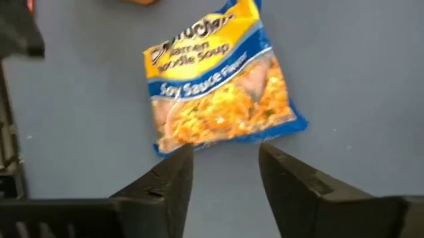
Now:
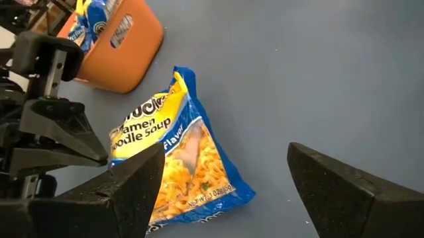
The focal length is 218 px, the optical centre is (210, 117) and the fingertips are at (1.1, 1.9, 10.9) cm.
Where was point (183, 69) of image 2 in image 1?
out of view
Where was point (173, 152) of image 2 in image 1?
[233, 79]
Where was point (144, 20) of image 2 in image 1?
out of view
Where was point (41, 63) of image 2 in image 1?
out of view
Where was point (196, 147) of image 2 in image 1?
[262, 78]
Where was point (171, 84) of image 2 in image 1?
[229, 5]
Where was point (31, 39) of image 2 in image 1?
out of view
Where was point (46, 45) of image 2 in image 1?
out of view
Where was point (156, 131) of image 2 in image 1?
[212, 56]
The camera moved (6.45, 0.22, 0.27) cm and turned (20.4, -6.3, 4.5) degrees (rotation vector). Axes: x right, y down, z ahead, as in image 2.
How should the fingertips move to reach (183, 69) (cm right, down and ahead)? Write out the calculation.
Match in image 1: out of view, so can't triangulate
Depth by eye ≈ 17.7 cm
Right of the camera = (x − centre x) × depth / focal length = (183 − 210) × 17.7 / 218 = -2.2 cm
Down from the camera = (y − centre y) × depth / focal length = (69 − 117) × 17.7 / 218 = -3.9 cm
From the fingertips = (right, down, depth) − fingertips = (-2.2, -3.9, 17.7) − (1.1, 1.9, 10.9) = (-3.3, -5.8, 6.8) cm
Between the fingers? no
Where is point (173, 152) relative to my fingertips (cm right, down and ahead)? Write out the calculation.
Match in image 1: (233, 79)
Lens distortion: small
Without the rotation = (233, 79) rotated by (-20.4, 6.3, -4.5) degrees = (258, 155)
Parallax in x = 258 − 173 = 85 px
Pixels from centre = 258 − 210 = 48 px
Depth = (focal length × move right − pixels from centre × move ahead) / parallax = (218 × 6.45 − 48 × 0.27) / 85 = (1406.1 − 12.96) / 85 = 1393.14 / 85 = 16.4 cm
Right of the camera = (x − centre x) × depth / focal length = (173 − 210) × 16.4 / 218 = -2.8 cm
Down from the camera = (y − centre y) × depth / focal length = (152 − 117) × 16.4 / 218 = 2.6 cm
From the fingertips = (right, down, depth) − fingertips = (-2.8, 2.6, 16.4) − (1.1, 1.9, 10.9) = (-3.9, 0.7, 5.5) cm
Between the fingers? no
